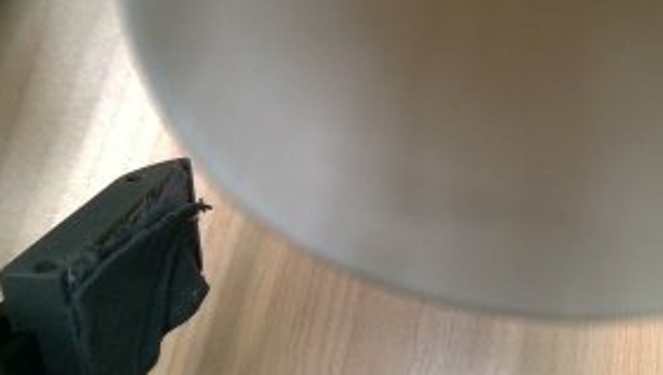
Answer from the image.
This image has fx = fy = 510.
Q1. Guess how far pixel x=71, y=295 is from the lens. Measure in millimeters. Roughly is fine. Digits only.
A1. 65

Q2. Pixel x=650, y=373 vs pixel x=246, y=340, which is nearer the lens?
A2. pixel x=246, y=340

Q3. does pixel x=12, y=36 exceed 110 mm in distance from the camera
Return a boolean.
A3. true

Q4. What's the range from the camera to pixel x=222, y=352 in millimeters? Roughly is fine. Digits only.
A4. 151

